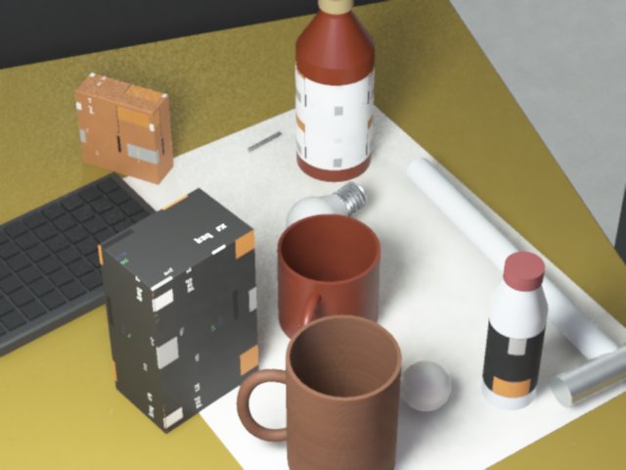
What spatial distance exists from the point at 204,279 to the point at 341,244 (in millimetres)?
192

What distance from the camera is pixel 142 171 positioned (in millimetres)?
1420

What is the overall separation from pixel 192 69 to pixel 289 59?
0.321ft

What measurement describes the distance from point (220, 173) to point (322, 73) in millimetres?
153

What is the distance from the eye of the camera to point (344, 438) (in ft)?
3.644

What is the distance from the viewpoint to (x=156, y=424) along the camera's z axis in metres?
1.209

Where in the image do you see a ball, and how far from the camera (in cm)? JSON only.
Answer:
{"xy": [425, 386], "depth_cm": 119.7}

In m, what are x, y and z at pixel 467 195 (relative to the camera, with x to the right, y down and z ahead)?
(0.140, -0.036, 1.414)

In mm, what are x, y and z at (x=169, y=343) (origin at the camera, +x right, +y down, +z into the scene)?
(-105, 79, 1146)

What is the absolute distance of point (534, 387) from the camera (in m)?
1.220

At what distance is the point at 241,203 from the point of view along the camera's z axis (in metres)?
1.405

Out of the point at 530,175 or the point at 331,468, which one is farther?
the point at 530,175

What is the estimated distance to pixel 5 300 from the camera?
1.290m

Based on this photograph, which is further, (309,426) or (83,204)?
(83,204)

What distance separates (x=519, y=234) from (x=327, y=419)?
0.352 meters

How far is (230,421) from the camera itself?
3.989 ft

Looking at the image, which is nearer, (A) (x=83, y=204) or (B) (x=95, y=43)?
(A) (x=83, y=204)

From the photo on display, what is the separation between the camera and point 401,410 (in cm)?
122.4
